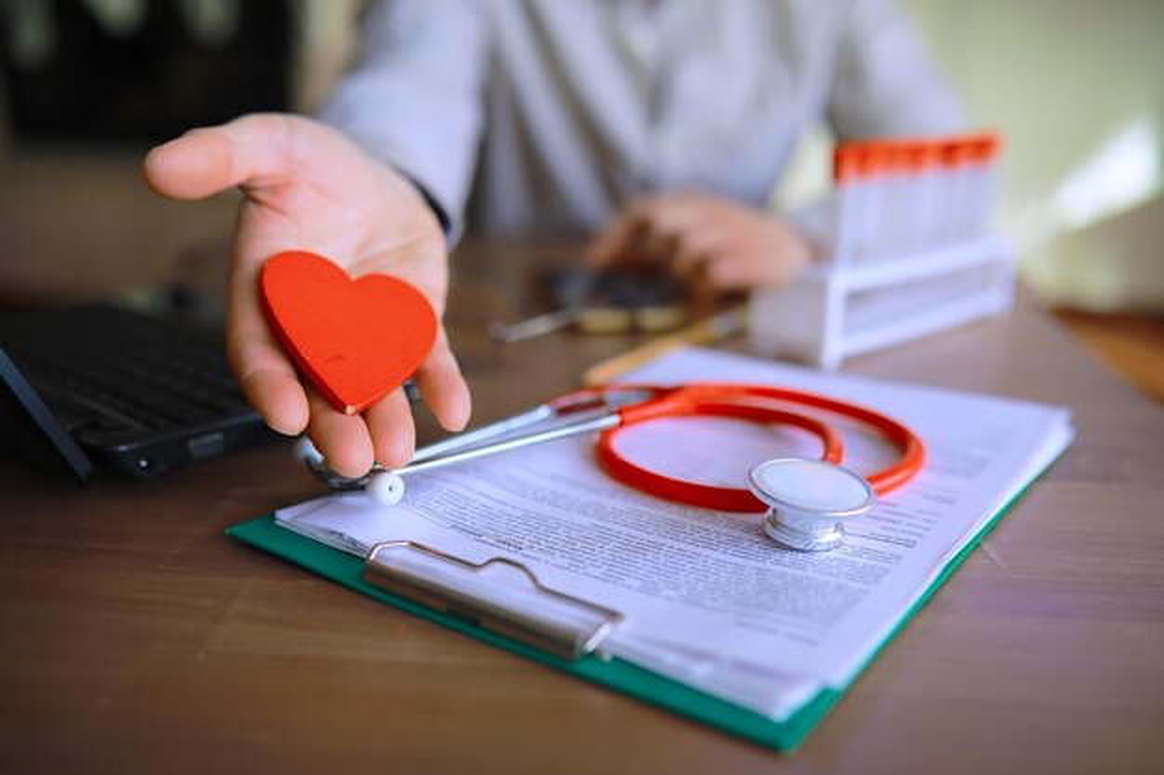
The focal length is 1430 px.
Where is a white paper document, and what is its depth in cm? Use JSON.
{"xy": [713, 554], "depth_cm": 52.1}
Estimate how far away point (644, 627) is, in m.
0.471
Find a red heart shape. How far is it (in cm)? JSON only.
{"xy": [346, 328], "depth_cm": 58.0}
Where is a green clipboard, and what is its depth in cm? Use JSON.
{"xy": [590, 664], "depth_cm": 46.1}
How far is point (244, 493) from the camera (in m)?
0.581
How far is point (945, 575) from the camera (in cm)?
52.2
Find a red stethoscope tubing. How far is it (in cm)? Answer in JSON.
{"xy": [753, 413], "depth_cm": 64.9}
